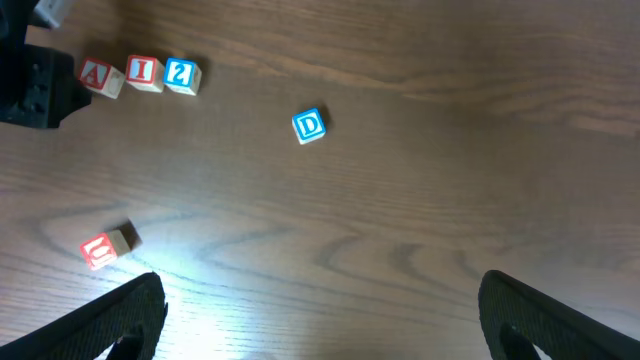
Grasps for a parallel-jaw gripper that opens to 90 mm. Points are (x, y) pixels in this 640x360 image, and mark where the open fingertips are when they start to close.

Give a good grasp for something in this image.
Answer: [[108, 275], [115, 218]]

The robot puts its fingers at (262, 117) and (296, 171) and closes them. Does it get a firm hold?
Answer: No

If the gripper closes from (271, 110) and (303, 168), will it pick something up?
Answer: No

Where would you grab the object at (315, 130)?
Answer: [[287, 137], [328, 121]]

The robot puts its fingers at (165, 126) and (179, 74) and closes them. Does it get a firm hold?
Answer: No

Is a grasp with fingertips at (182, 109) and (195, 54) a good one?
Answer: Yes

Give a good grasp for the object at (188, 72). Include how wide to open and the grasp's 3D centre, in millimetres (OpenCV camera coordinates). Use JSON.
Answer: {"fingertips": [[184, 102], [189, 59]], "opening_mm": 52, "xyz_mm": [-152, -114, 376]}

